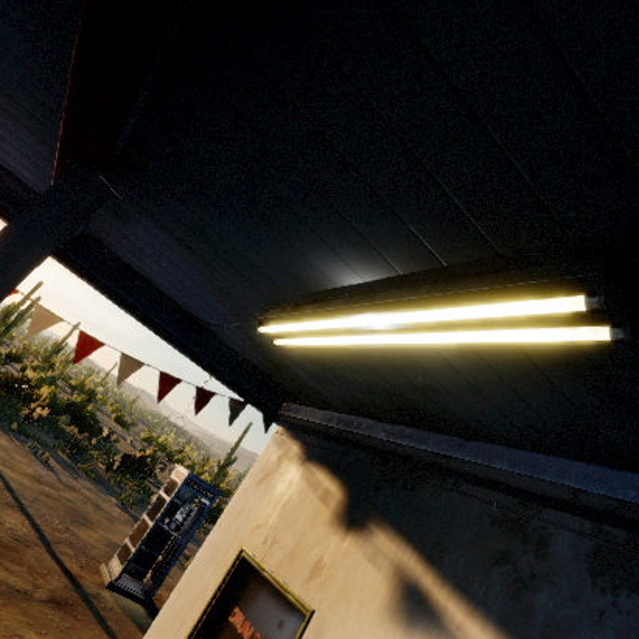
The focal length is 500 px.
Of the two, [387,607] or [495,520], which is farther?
[387,607]

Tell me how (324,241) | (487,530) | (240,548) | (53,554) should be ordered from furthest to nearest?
(53,554) > (240,548) > (487,530) > (324,241)

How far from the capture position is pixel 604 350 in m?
2.16

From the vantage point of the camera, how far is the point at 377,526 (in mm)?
4672

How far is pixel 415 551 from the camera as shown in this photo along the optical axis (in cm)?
416

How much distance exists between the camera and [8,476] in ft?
48.6

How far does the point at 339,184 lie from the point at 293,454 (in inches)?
196

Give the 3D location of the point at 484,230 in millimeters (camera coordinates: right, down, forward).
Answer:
(675, -366, 1946)

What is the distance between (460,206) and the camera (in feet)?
6.24

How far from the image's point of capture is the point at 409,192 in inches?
78.9

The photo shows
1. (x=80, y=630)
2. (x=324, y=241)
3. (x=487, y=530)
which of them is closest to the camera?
(x=324, y=241)

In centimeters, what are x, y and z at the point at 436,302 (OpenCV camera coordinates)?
(58, -9, 239)

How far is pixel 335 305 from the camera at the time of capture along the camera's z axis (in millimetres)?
3181

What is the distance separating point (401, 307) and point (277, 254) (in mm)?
1007

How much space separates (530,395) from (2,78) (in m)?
3.95

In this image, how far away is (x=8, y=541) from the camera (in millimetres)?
10487

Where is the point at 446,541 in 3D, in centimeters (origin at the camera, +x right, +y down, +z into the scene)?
(103, 173, 399)

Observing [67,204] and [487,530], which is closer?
[67,204]

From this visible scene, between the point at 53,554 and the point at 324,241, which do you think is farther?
the point at 53,554

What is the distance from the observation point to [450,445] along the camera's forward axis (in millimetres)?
4313

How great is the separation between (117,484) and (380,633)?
23.9m

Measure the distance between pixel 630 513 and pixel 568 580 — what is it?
63 cm

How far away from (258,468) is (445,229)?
5684 millimetres
